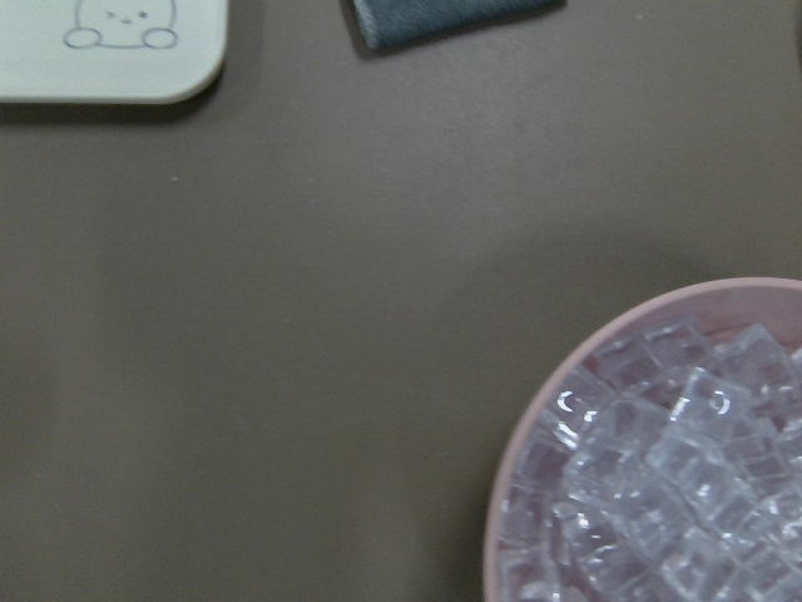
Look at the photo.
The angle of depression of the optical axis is 81°.
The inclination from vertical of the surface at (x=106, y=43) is 89°.
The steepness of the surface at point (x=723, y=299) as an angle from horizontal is 74°.
